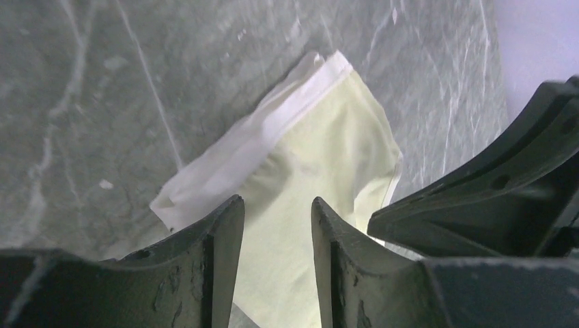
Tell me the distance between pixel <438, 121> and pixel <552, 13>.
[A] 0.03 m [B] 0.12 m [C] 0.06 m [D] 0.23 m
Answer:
D
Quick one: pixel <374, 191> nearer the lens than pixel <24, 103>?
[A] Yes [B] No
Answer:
B
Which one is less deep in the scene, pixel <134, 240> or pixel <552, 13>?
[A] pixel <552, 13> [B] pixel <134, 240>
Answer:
B
